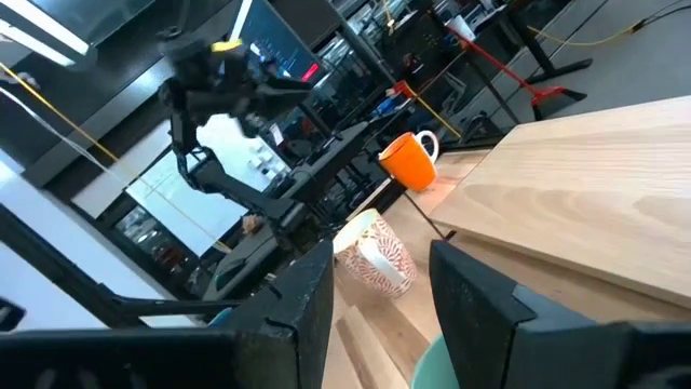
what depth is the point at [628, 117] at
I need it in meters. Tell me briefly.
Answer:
The range from the camera to the point at [628, 117] is 0.340m.
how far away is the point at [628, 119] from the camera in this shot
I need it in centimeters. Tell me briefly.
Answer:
Seen from the camera, the point at [628, 119] lies at a depth of 33.9cm.
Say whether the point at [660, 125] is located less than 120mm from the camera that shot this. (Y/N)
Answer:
N
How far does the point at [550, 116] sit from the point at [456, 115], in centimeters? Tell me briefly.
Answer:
Straight-line distance, the point at [456, 115] to the point at [550, 116]: 103.9cm.
